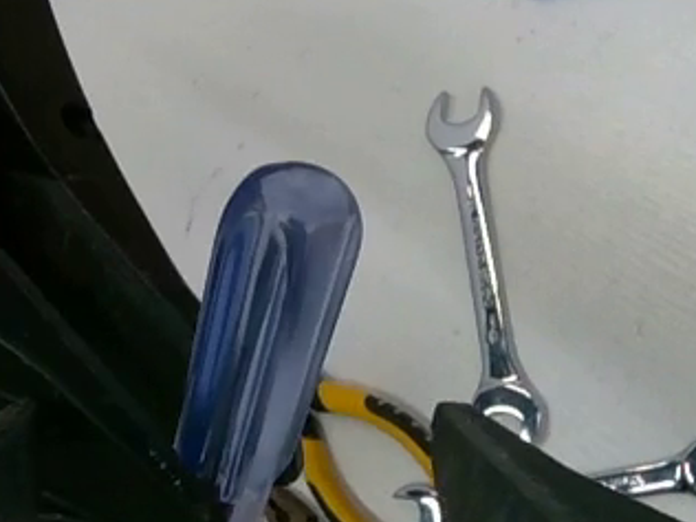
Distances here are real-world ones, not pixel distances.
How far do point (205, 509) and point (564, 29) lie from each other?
319mm

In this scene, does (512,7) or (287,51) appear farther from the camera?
(287,51)

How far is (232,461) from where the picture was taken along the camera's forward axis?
143mm

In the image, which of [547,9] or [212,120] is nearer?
[547,9]

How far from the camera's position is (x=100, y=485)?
0.149 metres

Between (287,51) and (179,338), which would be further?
(287,51)

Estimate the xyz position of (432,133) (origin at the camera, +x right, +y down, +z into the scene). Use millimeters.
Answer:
(39, -61, 423)

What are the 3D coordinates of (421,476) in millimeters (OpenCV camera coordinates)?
(32, 97, 391)

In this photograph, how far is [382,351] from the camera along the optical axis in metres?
0.416

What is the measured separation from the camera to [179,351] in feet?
0.517

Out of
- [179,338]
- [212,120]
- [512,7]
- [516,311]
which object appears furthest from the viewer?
[212,120]

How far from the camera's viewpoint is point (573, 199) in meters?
0.383

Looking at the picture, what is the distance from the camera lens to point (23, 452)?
130 mm

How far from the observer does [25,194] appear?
16.1 centimetres

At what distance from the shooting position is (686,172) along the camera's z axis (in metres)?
0.361

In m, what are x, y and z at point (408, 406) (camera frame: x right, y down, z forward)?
(0.027, 0.067, 0.403)

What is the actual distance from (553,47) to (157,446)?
0.314 m

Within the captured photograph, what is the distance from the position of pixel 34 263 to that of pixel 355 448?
270 mm

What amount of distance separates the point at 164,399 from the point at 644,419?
24.4 centimetres

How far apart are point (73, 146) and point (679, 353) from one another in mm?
263

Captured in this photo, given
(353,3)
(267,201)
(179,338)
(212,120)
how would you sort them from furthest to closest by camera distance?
1. (212,120)
2. (353,3)
3. (179,338)
4. (267,201)

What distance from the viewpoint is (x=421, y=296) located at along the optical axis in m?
0.411

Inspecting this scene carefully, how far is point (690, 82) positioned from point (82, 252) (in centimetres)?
28.9
